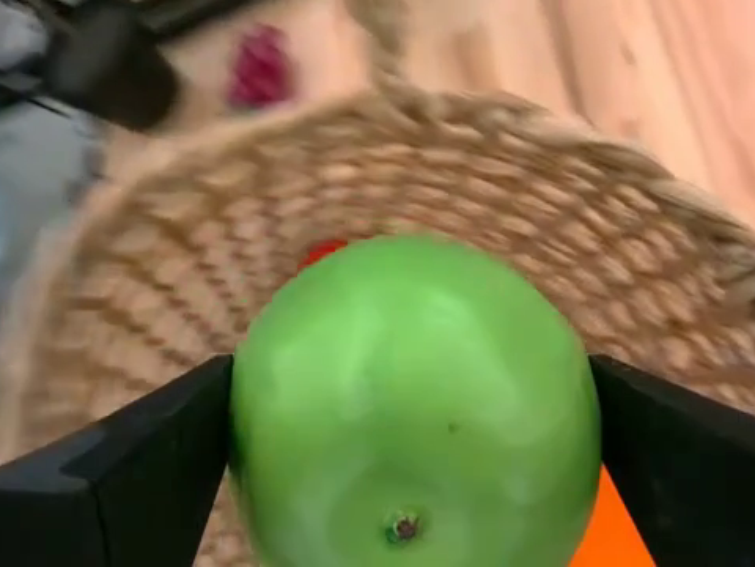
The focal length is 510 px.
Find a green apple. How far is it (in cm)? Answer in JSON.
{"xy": [412, 392], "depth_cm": 7.8}
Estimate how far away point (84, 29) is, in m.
0.486
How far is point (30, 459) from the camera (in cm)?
6.3
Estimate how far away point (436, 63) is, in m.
0.447
